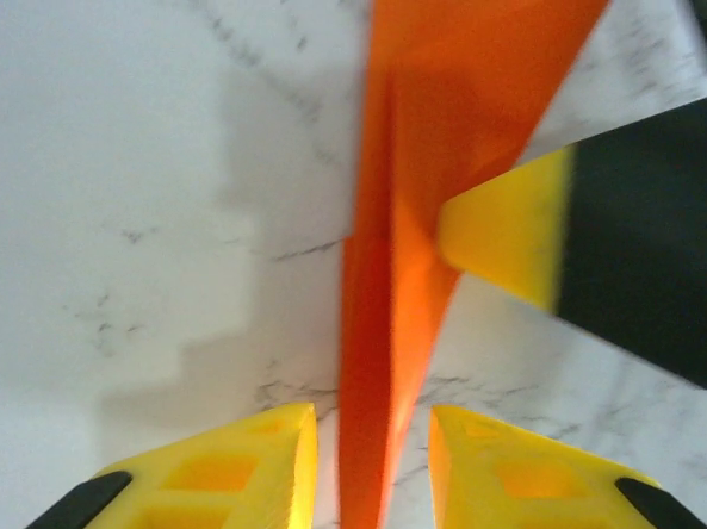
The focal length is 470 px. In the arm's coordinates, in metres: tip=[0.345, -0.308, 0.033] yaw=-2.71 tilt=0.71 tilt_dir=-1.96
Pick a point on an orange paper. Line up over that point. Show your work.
Orange paper: pixel (464, 76)
Where the gripper would land: (317, 394)
Error right in the image ≈ 0.045 m
Error up in the image ≈ 0.088 m
Image right, in the arm's axes = (cos(yaw), sin(yaw)) = (cos(-2.71), sin(-2.71)) = (-0.908, -0.418)
Image up, in the arm's axes = (-sin(yaw), cos(yaw)) = (0.418, -0.908)
Move = error right × image right + error up × image up = 0.045 × (-0.908, -0.418) + 0.088 × (0.418, -0.908) = (-0.004, -0.099) m
New position = tip + move = (0.345, -0.308) + (-0.004, -0.099) = (0.341, -0.407) m
Length of the move = √((-0.004)² + (-0.099)²) = 0.099 m
Lined up already (within 0.02 m)? 0.099 ≥ 0.02, so no
